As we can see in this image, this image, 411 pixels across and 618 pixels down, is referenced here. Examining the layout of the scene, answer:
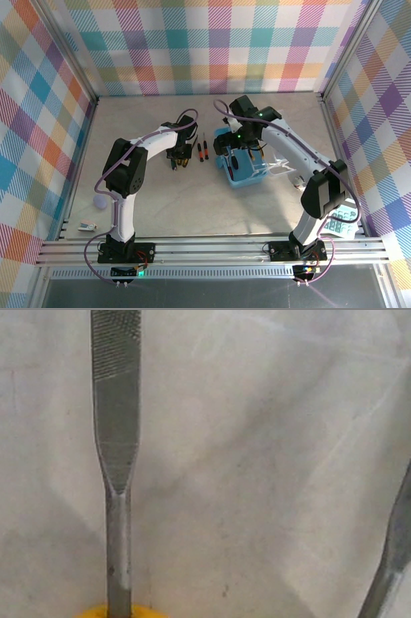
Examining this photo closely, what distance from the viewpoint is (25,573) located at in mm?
87

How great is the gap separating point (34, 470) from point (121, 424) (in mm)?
17

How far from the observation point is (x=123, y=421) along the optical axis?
0.083m

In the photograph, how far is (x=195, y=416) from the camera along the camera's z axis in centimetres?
8.6

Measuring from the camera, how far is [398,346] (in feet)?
0.286

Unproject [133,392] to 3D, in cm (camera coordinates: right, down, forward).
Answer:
(-1.1, -1.1, 8.3)

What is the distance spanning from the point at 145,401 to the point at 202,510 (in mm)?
20

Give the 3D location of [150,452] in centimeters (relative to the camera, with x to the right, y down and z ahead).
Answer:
(-0.9, -0.2, 8.6)

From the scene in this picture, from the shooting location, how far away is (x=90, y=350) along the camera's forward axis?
0.274 feet

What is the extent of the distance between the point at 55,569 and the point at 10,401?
0.029m

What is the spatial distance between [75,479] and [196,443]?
0.021m

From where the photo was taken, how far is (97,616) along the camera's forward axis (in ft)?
0.282

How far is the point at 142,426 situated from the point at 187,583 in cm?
2.8

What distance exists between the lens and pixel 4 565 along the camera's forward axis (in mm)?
87

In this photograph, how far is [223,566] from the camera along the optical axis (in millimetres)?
89

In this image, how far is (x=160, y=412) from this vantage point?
0.086 m

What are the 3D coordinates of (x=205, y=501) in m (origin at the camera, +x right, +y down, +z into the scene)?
(0.000, 0.006, 0.088)

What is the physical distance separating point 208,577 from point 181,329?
0.133 feet
